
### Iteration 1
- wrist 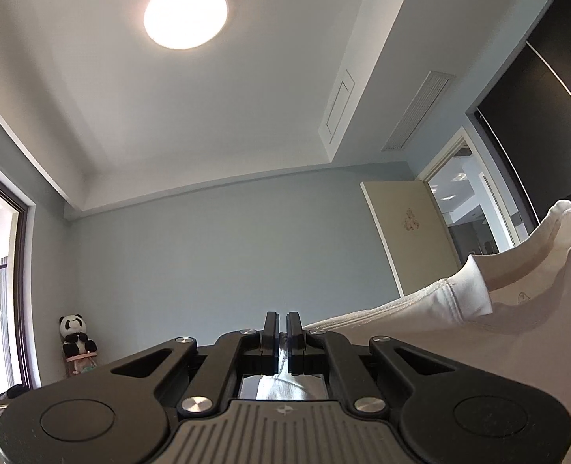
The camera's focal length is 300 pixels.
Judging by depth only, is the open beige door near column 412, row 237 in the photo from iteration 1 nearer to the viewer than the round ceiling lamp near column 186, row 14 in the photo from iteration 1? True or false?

false

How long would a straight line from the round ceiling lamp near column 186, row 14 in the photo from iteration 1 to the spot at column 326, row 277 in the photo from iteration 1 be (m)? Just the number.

2.06


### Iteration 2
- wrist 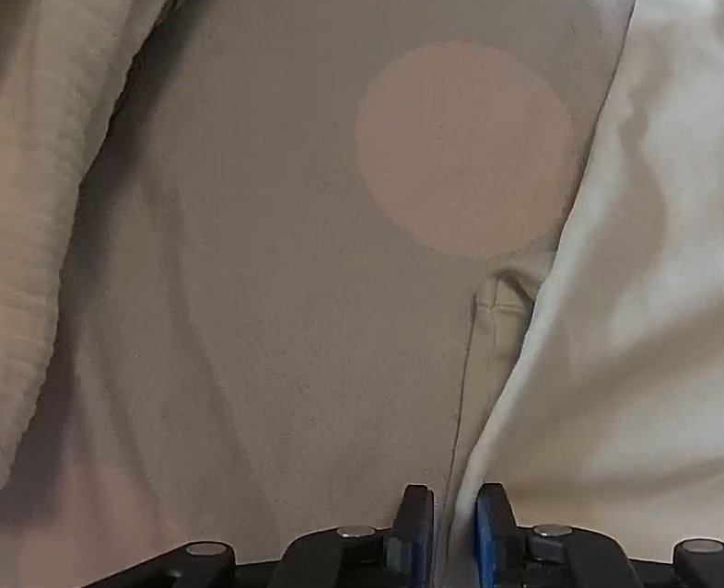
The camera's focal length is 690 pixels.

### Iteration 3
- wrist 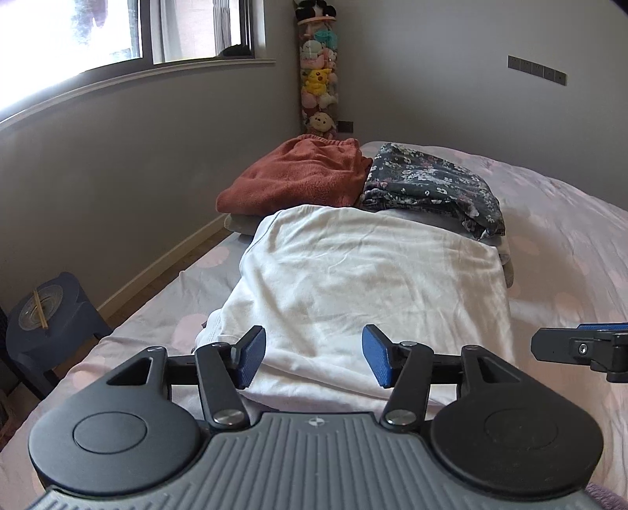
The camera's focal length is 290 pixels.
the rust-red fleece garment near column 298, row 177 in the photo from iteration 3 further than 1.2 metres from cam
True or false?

false

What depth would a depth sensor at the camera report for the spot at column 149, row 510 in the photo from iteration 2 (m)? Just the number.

0.17

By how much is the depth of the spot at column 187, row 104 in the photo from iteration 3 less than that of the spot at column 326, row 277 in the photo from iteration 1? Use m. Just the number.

1.08

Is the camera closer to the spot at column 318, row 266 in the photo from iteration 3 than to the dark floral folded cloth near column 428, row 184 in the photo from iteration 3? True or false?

true

